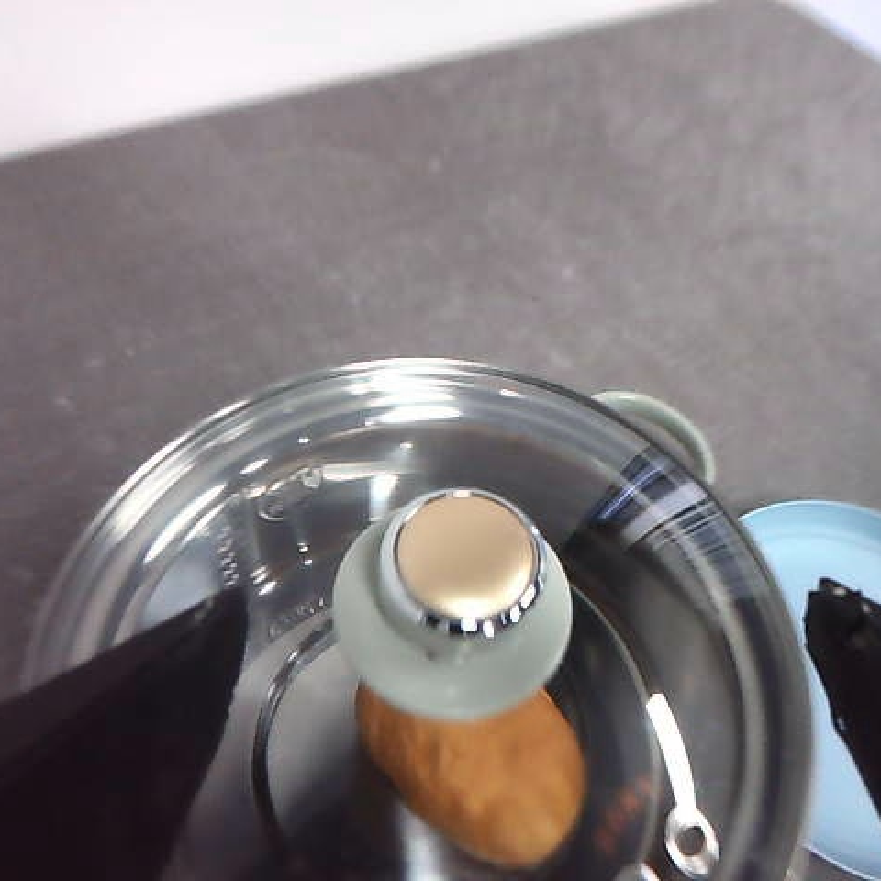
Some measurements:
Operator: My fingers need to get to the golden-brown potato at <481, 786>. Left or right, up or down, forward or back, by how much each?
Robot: Left by 17 mm, down by 136 mm, forward by 108 mm
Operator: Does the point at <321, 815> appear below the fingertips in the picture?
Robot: Yes
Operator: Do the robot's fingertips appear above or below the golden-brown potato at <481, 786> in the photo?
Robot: Above
